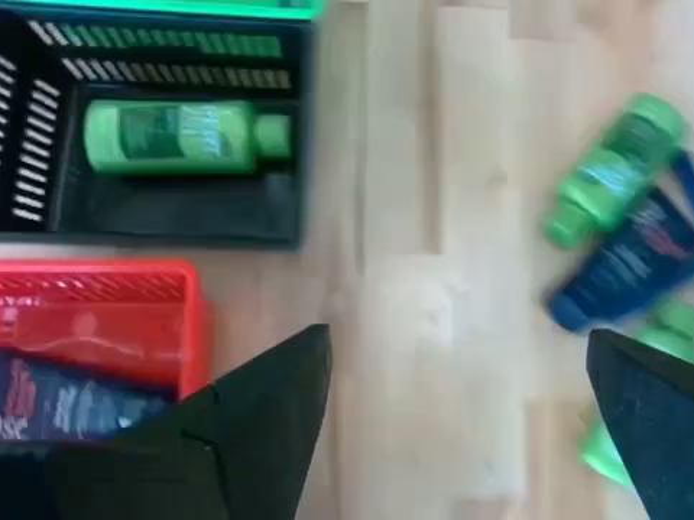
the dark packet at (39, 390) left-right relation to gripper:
left
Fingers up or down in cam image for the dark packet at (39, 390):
down
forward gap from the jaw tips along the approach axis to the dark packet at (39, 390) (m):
0.085
